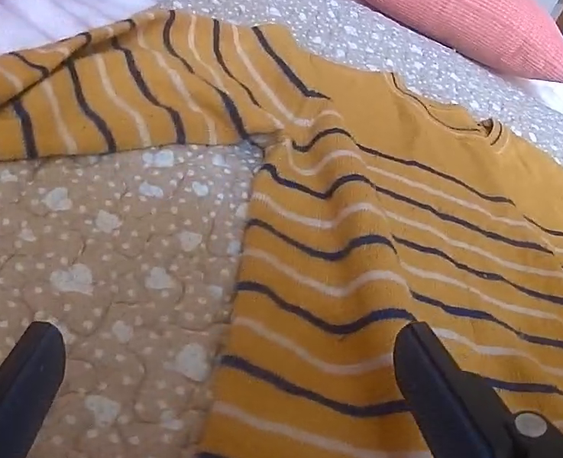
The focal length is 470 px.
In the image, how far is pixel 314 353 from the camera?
0.18 m

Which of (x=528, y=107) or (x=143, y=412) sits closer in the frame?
(x=143, y=412)

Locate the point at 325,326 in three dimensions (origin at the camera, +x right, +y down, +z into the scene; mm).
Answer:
(19, 41, 196)

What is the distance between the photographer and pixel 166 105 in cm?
24.5

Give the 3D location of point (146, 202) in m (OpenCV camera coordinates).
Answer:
(-0.061, -0.012, 0.208)

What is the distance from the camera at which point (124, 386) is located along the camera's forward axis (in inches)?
5.71

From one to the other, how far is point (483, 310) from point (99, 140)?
22.0 centimetres

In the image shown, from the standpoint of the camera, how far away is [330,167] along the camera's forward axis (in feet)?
0.81

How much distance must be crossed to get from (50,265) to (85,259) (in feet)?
0.05

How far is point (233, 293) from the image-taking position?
19.3 centimetres

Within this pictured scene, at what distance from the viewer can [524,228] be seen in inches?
11.81

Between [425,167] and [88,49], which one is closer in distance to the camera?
[88,49]

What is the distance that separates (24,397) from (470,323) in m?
0.21

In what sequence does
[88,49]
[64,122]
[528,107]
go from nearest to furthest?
1. [64,122]
2. [88,49]
3. [528,107]

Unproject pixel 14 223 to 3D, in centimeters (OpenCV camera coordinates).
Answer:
(-10.8, -0.1, 16.9)

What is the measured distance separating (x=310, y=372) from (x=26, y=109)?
0.18 m

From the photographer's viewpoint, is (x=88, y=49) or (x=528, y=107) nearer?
(x=88, y=49)

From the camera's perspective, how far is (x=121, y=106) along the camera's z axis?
0.23 metres

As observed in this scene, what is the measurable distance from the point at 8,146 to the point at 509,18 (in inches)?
23.72

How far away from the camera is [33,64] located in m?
0.22

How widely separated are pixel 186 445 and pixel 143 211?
0.11 metres

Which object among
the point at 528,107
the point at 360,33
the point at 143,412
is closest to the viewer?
the point at 143,412

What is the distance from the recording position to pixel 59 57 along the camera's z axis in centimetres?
22.6
